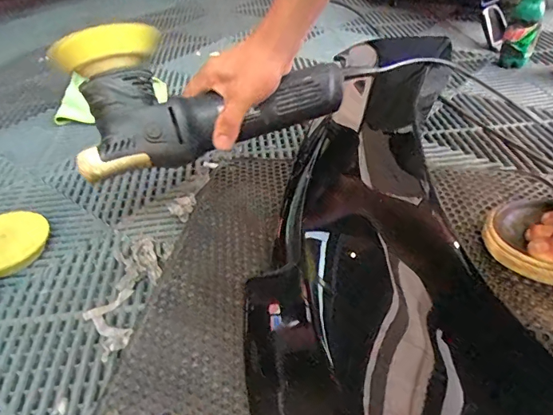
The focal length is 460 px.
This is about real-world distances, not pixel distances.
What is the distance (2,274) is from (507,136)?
69.8 centimetres

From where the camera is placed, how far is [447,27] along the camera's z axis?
1.034 m

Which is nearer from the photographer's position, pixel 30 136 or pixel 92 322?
pixel 92 322

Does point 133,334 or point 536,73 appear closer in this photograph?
point 133,334

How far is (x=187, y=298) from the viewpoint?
460 mm

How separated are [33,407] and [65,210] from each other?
280 mm

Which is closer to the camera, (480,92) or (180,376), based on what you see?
(180,376)

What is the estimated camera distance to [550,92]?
2.542 ft

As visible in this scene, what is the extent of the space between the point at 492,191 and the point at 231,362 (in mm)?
380

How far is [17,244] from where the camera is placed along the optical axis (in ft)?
1.706

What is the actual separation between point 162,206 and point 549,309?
1.468 ft

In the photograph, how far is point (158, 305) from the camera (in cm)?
45.5

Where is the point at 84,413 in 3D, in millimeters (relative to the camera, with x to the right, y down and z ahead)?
(-159, 172, 380)

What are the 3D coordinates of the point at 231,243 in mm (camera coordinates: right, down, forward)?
(-51, 41, 515)

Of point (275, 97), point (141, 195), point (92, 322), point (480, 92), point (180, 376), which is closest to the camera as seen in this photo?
point (180, 376)

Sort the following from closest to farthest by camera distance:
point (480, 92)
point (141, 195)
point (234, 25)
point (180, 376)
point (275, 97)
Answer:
point (180, 376) < point (275, 97) < point (141, 195) < point (480, 92) < point (234, 25)

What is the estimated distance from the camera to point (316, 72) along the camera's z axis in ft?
1.683

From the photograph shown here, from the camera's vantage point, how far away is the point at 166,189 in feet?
2.100

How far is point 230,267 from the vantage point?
489mm

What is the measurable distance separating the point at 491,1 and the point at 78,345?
0.966m

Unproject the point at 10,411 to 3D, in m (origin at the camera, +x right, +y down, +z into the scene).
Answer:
(-0.226, 0.173, 0.388)

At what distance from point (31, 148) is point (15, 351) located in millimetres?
396

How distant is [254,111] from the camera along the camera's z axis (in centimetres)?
49.0
